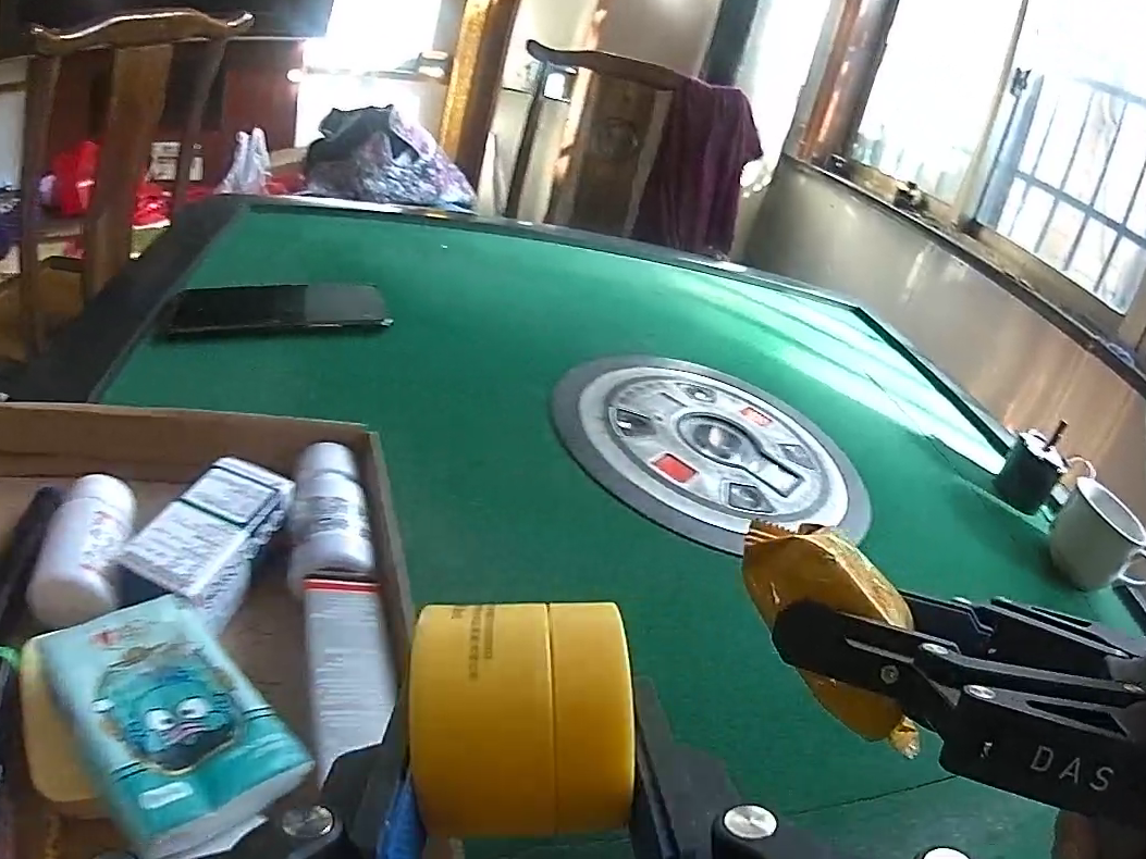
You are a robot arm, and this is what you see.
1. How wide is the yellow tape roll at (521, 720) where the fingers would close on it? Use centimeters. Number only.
3.2
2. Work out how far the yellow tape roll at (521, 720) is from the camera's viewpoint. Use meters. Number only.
0.090
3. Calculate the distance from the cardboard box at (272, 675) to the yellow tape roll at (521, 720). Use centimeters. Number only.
16.5
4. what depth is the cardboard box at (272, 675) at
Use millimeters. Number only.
225
